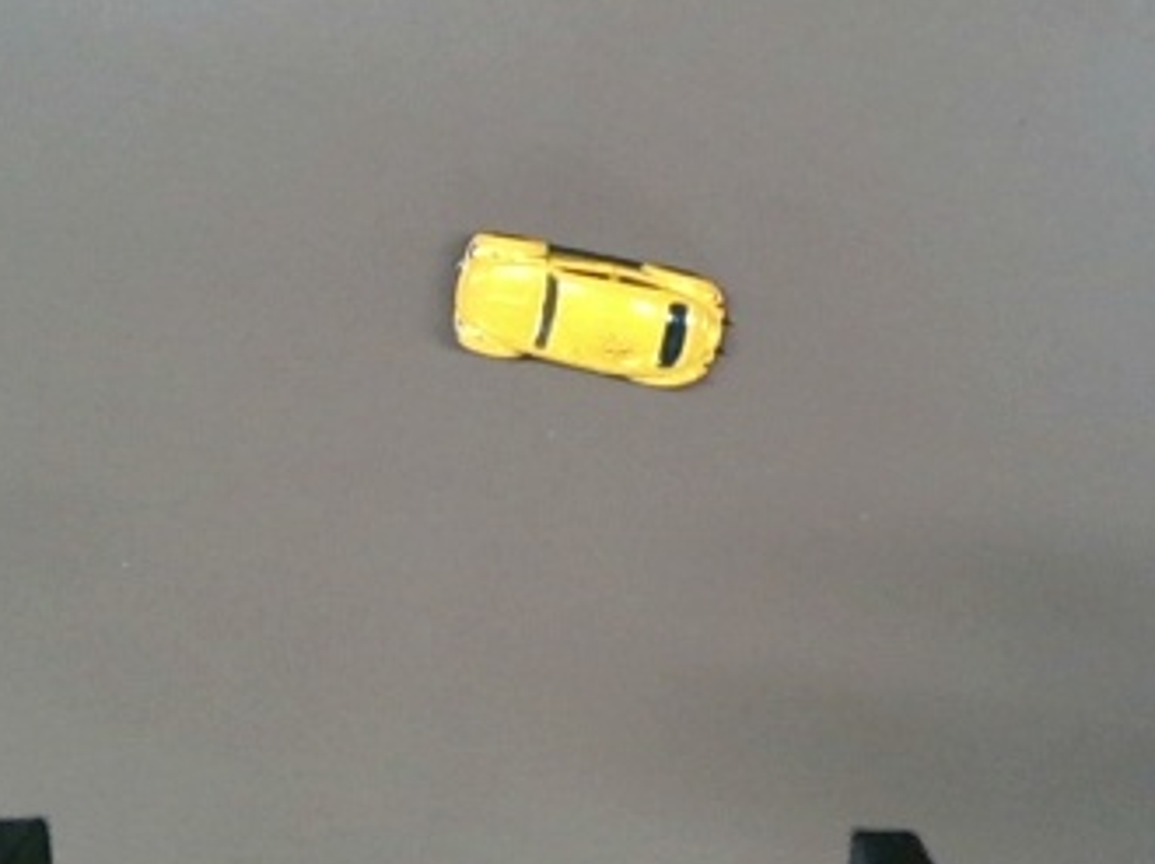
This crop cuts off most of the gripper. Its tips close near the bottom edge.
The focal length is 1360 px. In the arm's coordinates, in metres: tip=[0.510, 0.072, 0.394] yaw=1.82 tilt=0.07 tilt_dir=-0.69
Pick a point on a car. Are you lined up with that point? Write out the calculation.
Car: pixel (589, 309)
Where the gripper would land: (569, 360)
Error right in the picture: about 0.009 m
Error up in the picture: about 0.026 m
Picture right, in the arm's axes = (cos(yaw), sin(yaw)) = (cos(1.82), sin(1.82)) = (-0.247, 0.969)
Picture up, in the arm's axes = (-sin(yaw), cos(yaw)) = (-0.969, -0.247)
Move = error right * picture right + error up * picture up = 0.009 * (-0.247, 0.969) + 0.026 * (-0.969, -0.247) = (-0.027, 0.002) m
Goal = tip + move = (0.510, 0.072) + (-0.027, 0.002) = (0.483, 0.074) m
Length of the move = sqrt((-0.027)^2 + 0.002^2) = 0.027 m
Lined up (within 0.02 m)? 0.027 >= 0.02, so no
